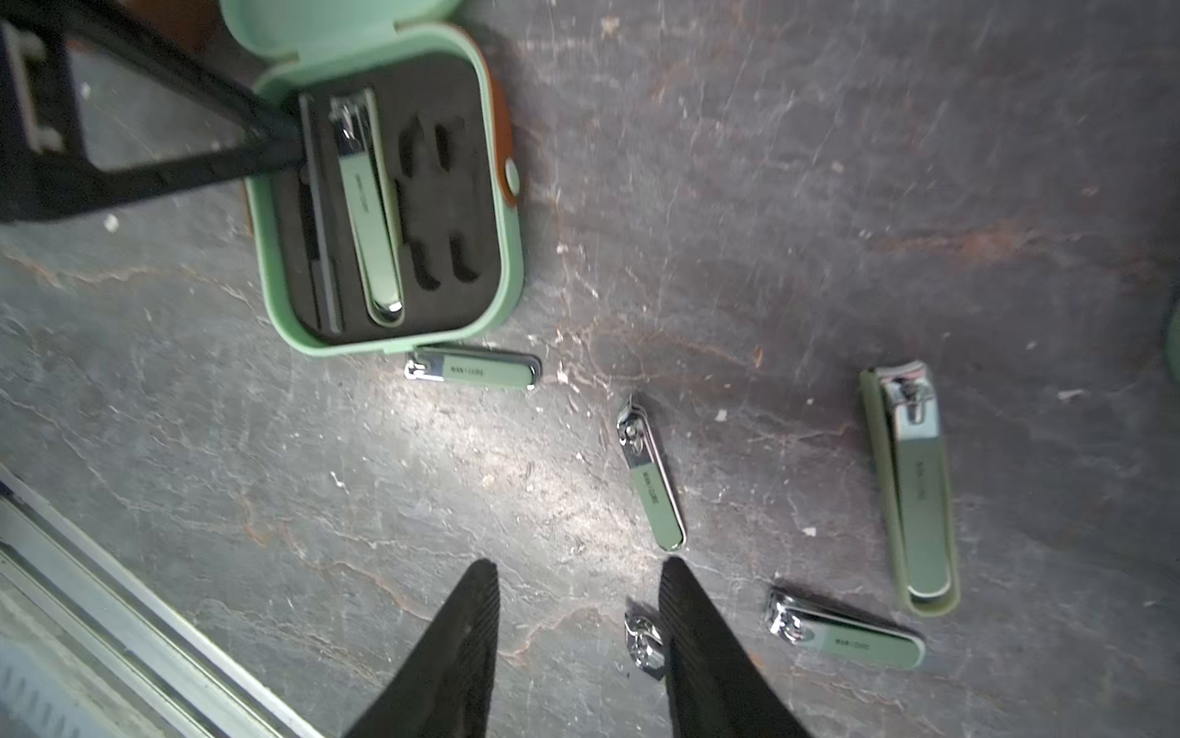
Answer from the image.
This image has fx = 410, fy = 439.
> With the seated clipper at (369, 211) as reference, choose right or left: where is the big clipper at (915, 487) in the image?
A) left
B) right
B)
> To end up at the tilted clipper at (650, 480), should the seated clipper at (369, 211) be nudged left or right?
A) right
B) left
A)
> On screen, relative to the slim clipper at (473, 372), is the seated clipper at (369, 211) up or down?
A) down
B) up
B)
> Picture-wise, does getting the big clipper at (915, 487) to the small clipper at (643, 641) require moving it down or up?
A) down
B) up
A)
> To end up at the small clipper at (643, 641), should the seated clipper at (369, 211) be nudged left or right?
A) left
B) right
B)
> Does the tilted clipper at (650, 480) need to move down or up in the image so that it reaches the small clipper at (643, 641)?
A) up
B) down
B)
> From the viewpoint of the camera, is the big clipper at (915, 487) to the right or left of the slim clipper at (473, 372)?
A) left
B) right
B)
